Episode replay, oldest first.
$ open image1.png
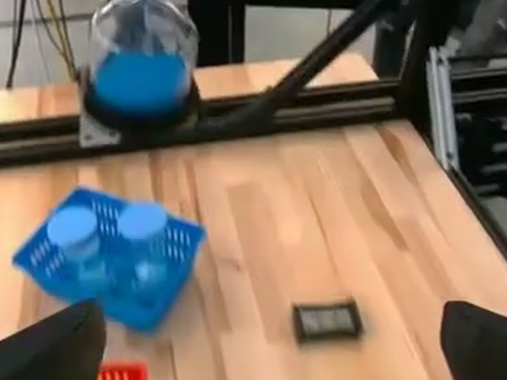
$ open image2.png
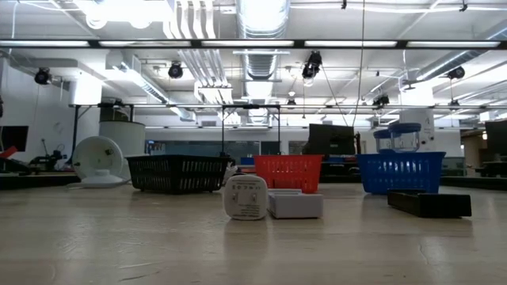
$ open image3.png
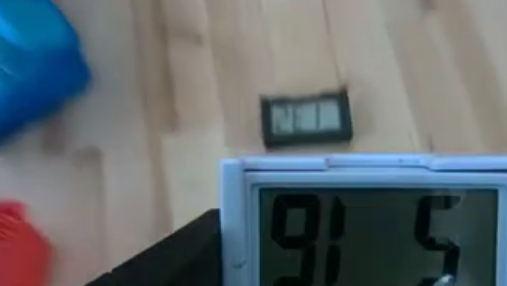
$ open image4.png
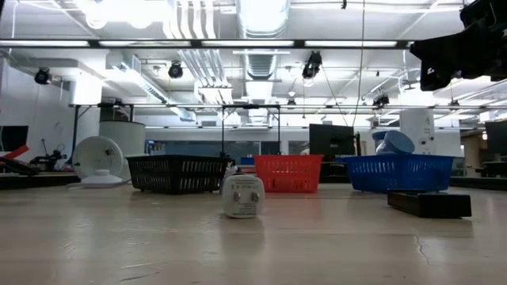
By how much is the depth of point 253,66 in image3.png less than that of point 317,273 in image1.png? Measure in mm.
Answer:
232 millimetres
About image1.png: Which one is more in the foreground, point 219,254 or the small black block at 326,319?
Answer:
The small black block at 326,319
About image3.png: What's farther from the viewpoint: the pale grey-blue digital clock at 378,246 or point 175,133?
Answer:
Point 175,133
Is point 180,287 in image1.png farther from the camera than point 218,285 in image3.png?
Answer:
Yep
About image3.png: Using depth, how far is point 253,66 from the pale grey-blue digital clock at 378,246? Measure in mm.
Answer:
315 millimetres
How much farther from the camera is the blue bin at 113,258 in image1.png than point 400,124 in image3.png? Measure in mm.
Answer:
221 millimetres
